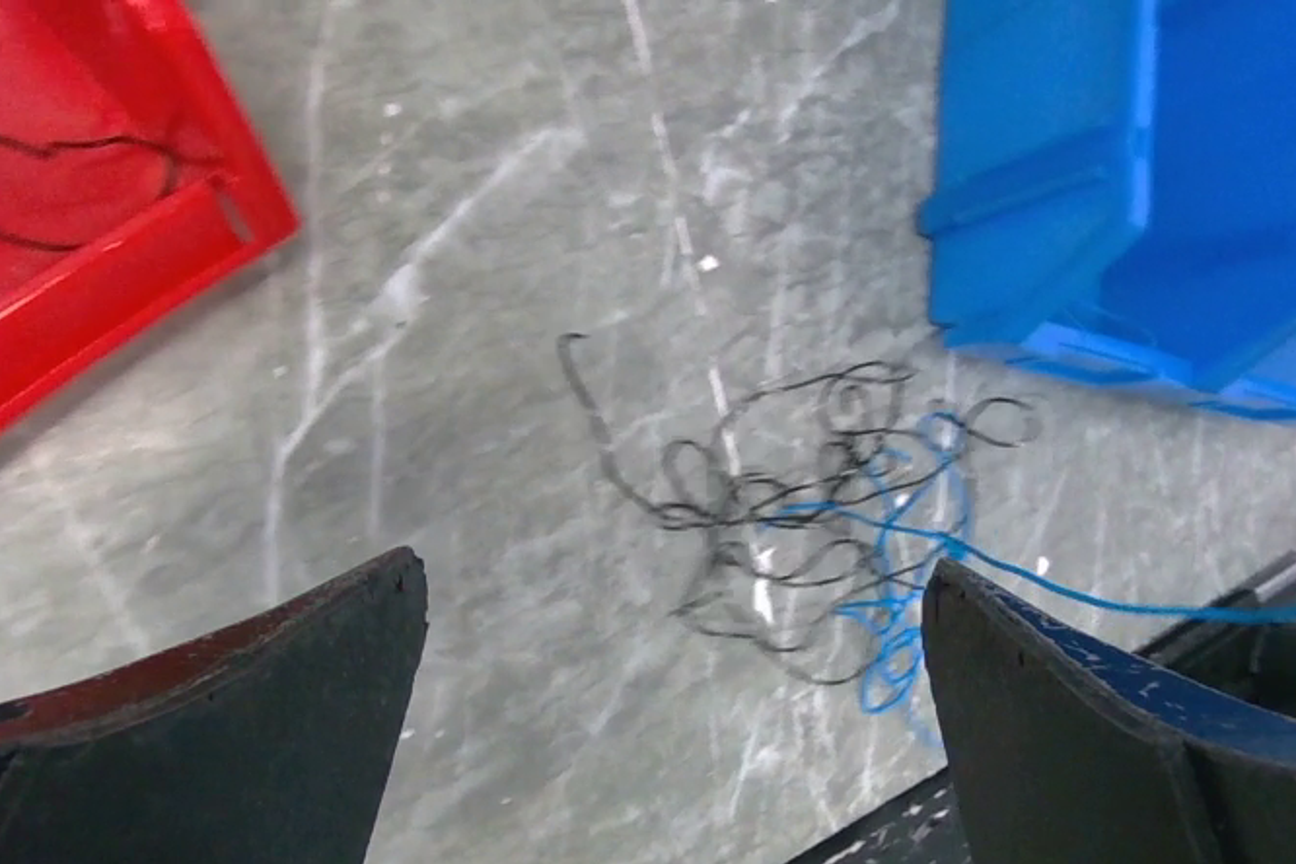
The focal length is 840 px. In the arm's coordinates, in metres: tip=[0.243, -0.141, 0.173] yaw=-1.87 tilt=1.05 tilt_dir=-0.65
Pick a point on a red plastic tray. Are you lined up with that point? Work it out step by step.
Red plastic tray: at (41, 72)
Going straight down, the gripper lands at: (446, 548)
Offset right in the picture ≈ -0.118 m
Offset up in the picture ≈ 0.131 m
Picture right, in the arm's axes = (cos(yaw), sin(yaw)) = (cos(-1.87), sin(-1.87)) = (-0.295, -0.956)
Picture up, in the arm's axes = (-sin(yaw), cos(yaw)) = (0.956, -0.295)
Move = offset right × picture right + offset up × picture up = -0.118 × (-0.295, -0.956) + 0.131 × (0.956, -0.295) = (0.160, 0.074) m
Goal = tip + move = (0.243, -0.141) + (0.160, 0.074) = (0.403, -0.067) m
Length of the move = √(0.160² + 0.074²) = 0.176 m
Lined up (within 0.02 m)? 0.176 ≥ 0.02, so no
